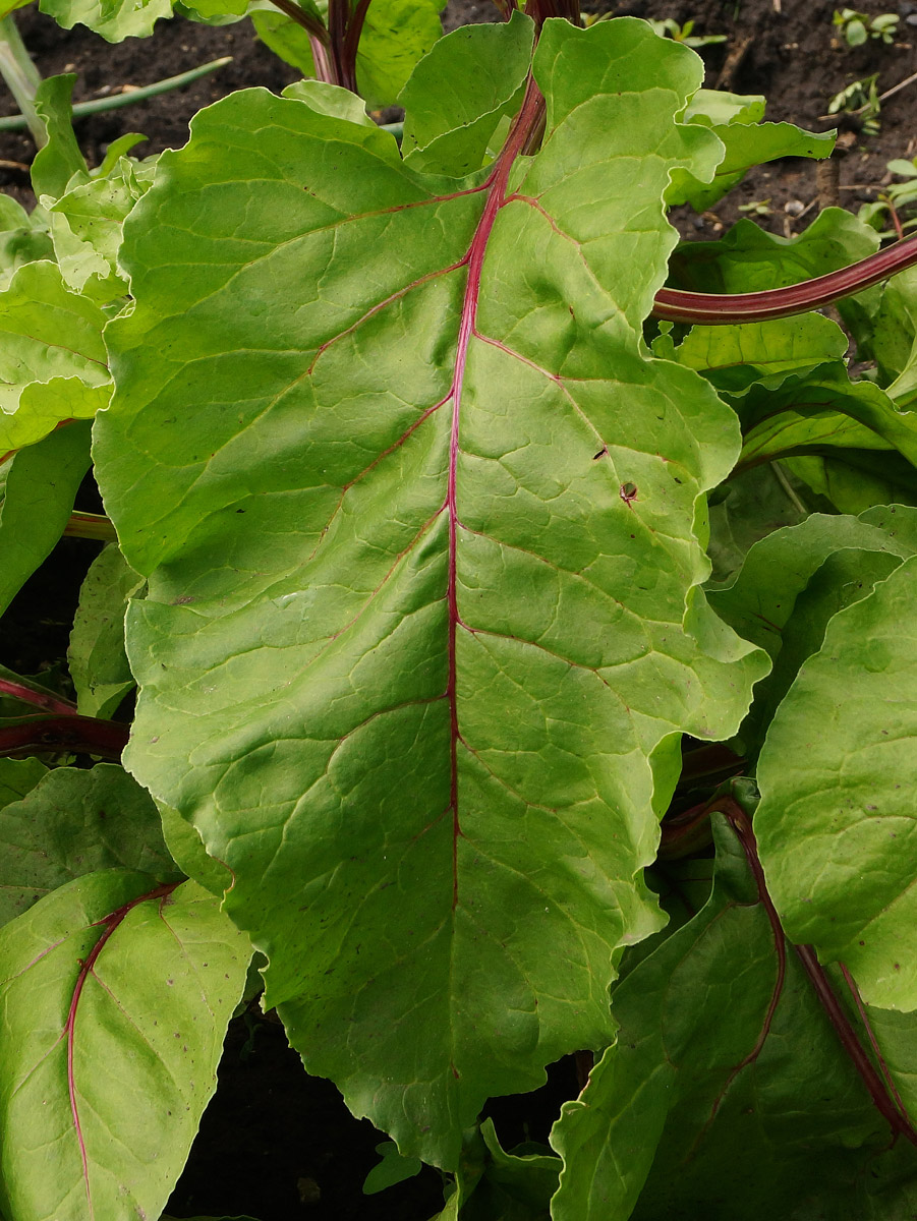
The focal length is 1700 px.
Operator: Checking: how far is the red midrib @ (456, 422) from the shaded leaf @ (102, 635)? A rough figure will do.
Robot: 5 inches
